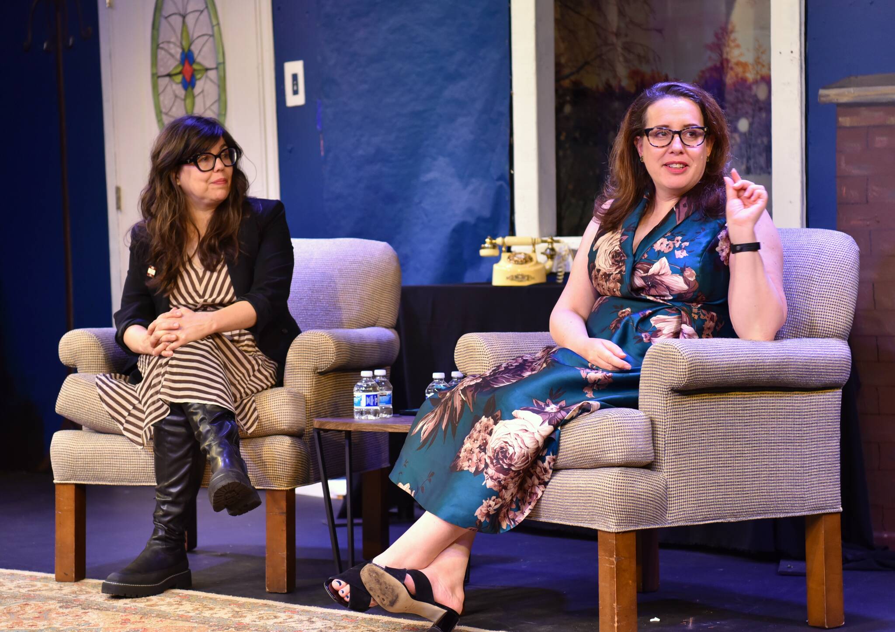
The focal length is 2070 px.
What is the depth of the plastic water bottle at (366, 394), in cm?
604.9
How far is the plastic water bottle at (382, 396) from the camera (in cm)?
618.1
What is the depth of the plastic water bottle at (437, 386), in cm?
578.3
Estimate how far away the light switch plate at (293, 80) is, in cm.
929.0
